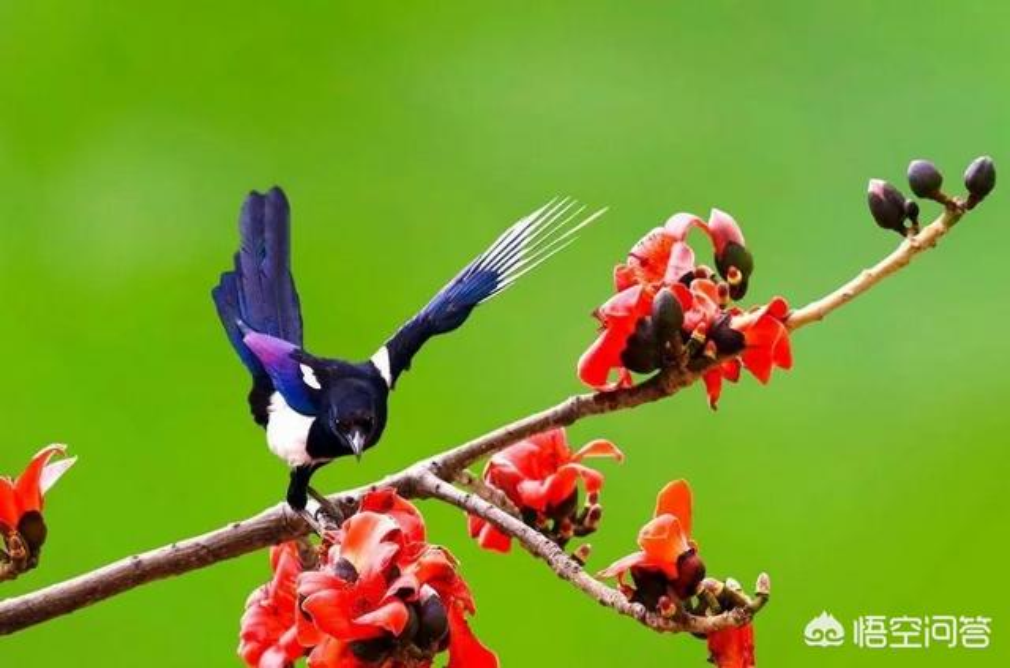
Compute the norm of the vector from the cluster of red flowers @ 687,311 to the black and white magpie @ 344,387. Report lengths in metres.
0.3 metres
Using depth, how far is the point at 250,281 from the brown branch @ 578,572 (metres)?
0.4 metres
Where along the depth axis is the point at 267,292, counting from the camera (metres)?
2.0 metres
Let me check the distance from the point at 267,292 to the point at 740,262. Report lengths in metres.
0.4 metres
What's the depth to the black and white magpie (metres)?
1.9 metres
